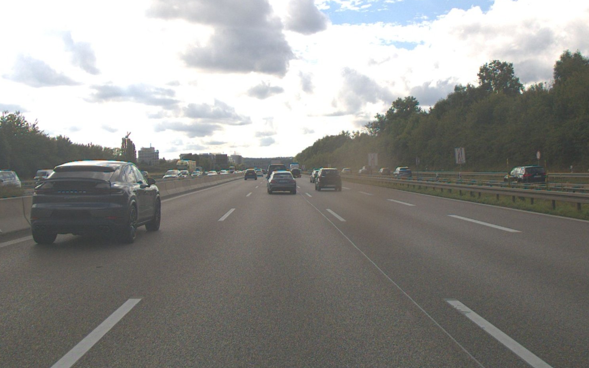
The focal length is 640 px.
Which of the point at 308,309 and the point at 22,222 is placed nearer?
the point at 308,309

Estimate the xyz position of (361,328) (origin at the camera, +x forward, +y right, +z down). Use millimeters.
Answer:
(6089, 632, 1306)

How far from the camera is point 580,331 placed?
5.97m

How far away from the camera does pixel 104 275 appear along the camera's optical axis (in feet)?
30.2

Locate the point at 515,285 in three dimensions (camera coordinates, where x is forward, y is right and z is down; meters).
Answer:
(8.27, 2.86, 1.24)

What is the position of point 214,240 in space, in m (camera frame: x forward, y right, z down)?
(13.34, -1.68, 1.14)

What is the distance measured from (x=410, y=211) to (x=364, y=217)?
10.1ft

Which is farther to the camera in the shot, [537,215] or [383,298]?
[537,215]

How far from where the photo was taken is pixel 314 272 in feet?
31.0

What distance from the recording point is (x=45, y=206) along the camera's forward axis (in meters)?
10.5

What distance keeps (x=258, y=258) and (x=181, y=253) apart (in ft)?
5.33

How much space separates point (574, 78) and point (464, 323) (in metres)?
61.9

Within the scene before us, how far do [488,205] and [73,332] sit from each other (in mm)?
21062

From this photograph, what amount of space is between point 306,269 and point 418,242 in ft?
13.8

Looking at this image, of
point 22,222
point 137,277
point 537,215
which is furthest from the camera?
point 537,215

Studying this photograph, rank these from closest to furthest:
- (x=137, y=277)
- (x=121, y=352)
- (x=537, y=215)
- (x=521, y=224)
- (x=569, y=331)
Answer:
1. (x=121, y=352)
2. (x=569, y=331)
3. (x=137, y=277)
4. (x=521, y=224)
5. (x=537, y=215)

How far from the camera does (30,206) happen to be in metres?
10.6

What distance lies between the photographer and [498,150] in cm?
7511

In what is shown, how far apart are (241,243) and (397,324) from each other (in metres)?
7.04

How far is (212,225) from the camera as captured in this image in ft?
55.1

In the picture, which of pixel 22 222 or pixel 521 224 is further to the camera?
pixel 521 224

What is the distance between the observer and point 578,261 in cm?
1029

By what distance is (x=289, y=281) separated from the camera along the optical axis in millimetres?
8568
